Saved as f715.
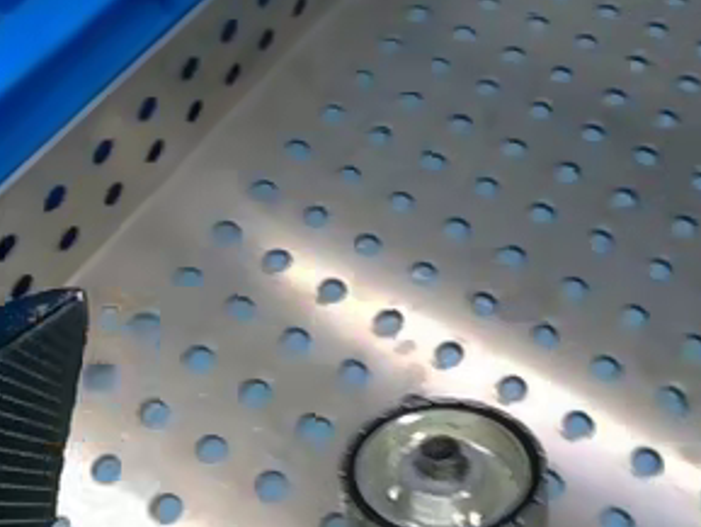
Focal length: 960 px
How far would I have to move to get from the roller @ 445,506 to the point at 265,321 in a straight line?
~7.4 centimeters
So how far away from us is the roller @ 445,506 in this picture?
The roller @ 445,506 sits about 18.9 centimeters away.
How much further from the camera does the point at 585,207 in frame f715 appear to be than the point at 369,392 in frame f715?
Roughly 3.6 centimeters farther from the camera.
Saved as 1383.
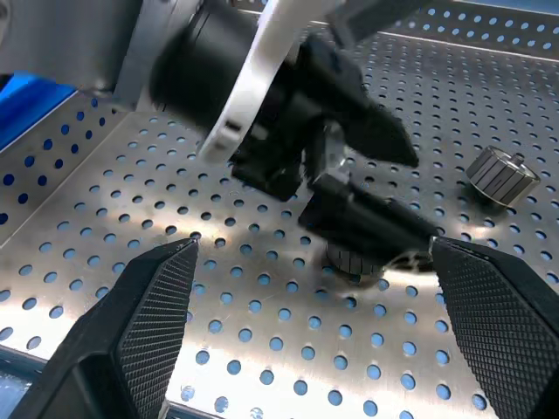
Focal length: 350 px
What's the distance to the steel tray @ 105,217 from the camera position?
21.7 centimeters, roughly.
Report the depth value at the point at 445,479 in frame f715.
Around 19.2 centimeters.
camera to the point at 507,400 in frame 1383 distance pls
About 6.9 centimeters.
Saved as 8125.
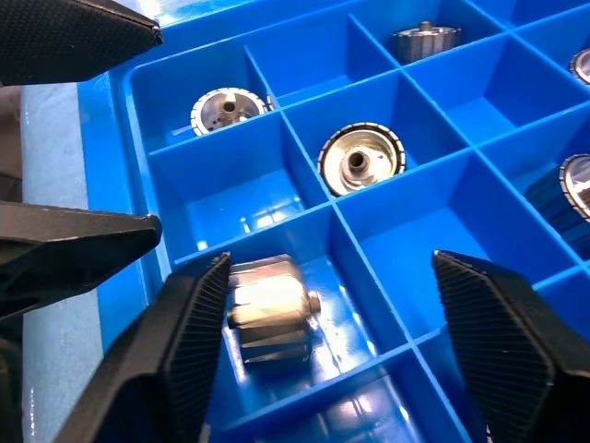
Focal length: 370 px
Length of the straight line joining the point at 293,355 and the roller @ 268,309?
Looks like 1.8 centimeters.
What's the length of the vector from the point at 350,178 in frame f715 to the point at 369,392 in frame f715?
approx 6.6 centimeters
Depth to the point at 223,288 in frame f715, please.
Roughly 24.6 centimeters from the viewpoint.
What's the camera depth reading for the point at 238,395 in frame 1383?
15.6 centimeters or so.
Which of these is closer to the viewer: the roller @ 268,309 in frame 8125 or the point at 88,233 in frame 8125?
Looks like the point at 88,233 in frame 8125.
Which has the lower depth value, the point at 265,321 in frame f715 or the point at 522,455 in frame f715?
I'd say the point at 522,455 in frame f715.
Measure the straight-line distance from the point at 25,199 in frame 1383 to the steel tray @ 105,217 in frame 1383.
They're about 4.7 centimeters apart.
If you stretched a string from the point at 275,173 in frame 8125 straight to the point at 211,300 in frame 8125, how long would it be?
10.5 centimeters or so.
